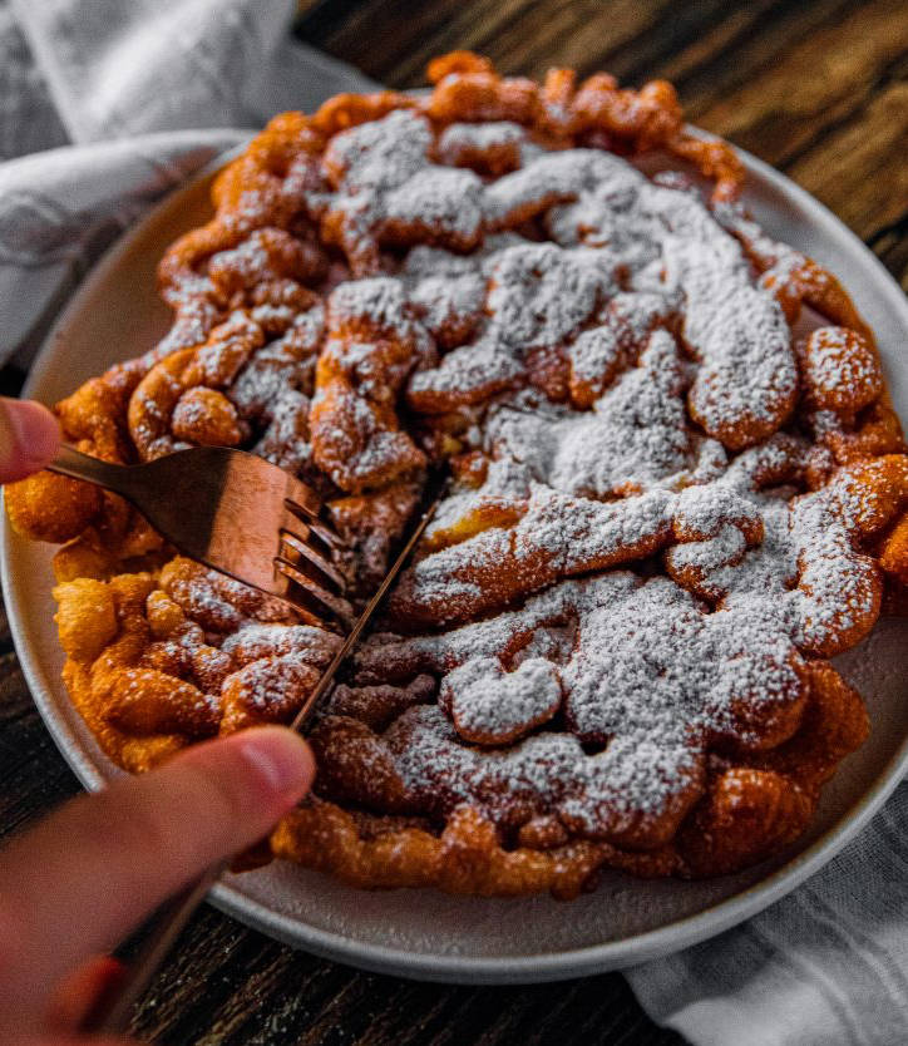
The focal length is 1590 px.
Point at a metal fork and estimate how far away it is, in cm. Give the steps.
Position in the image: (233, 521)
Edge pixels: (65, 445), (341, 576)
Size in the image = sqrt((341 - 65)^2 + (576 - 445)^2) = 306 px
Physical size: about 8.5 cm
Depth = focal length * physical size / size in the image = 1590 * 8.5 / 306 = 44.2 cm
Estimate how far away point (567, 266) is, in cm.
49.1
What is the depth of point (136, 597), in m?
0.442
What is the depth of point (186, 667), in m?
0.429
